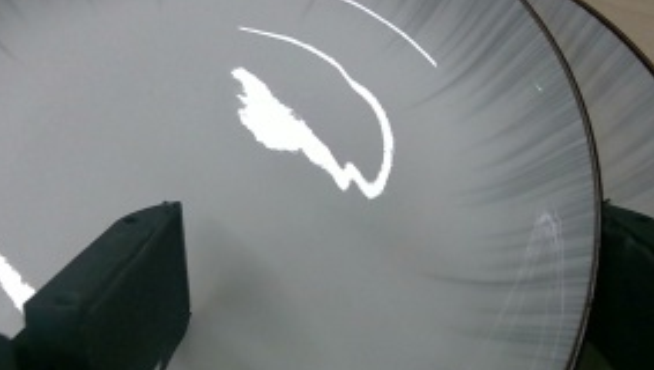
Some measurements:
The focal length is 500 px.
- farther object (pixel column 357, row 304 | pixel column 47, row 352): pixel column 357, row 304
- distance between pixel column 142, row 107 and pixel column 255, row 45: 4.0 cm
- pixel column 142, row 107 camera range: 15.6 cm
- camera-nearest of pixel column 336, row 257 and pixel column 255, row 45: pixel column 336, row 257
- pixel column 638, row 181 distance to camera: 9.7 cm
